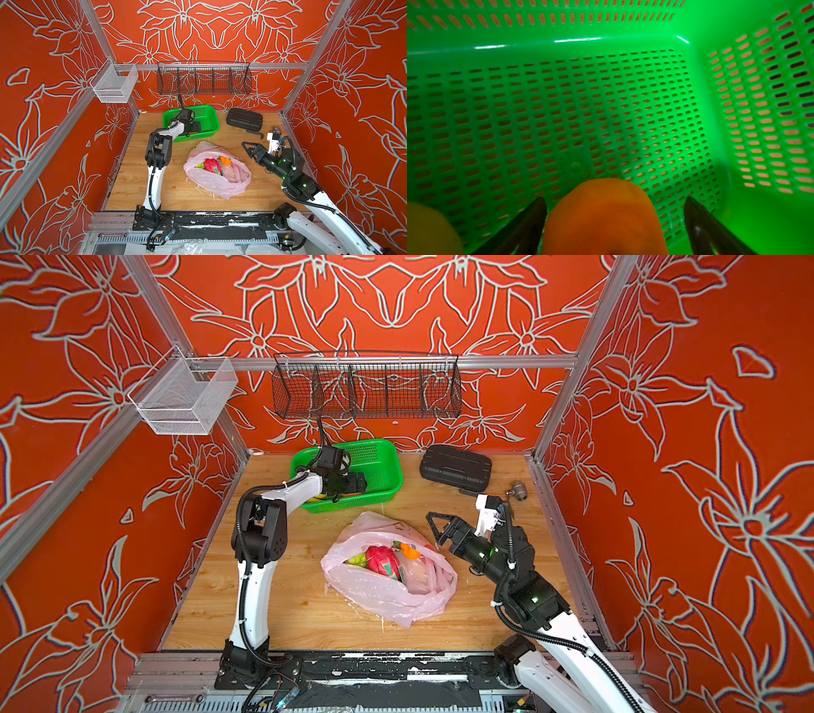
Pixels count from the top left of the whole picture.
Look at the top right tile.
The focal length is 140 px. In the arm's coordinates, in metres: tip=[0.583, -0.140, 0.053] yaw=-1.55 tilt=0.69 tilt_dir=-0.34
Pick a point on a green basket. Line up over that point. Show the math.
Green basket: at (561, 48)
Going straight down, the gripper lands at: (612, 205)
Offset right in the image ~ -0.039 m
Offset up in the image ~ 0.111 m
Image right, in the arm's axes = (cos(yaw), sin(yaw)) = (cos(-1.55), sin(-1.55)) = (0.021, -1.000)
Image up, in the arm's axes = (-sin(yaw), cos(yaw)) = (1.000, 0.021)
Move = offset right * image right + offset up * image up = -0.039 * (0.021, -1.000) + 0.111 * (1.000, 0.021) = (0.110, 0.041) m
Goal = tip + move = (0.583, -0.140) + (0.110, 0.041) = (0.693, -0.099) m
Distance to move = sqrt(0.110**2 + 0.041**2) = 0.117 m
Already lined up (within 0.02 m)? 0.117 >= 0.02, so no
